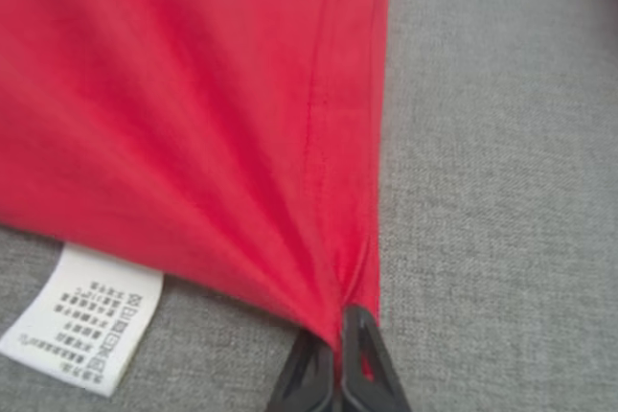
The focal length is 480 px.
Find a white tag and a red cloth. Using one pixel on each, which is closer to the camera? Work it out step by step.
White tag: pixel (73, 336), depth ≈ 9.7 cm
Red cloth: pixel (85, 63), depth ≈ 12.2 cm
Depths: 9.7 < 12.2
Closer: white tag
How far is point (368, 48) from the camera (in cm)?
13.8
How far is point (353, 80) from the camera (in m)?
0.132
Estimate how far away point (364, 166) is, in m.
0.119
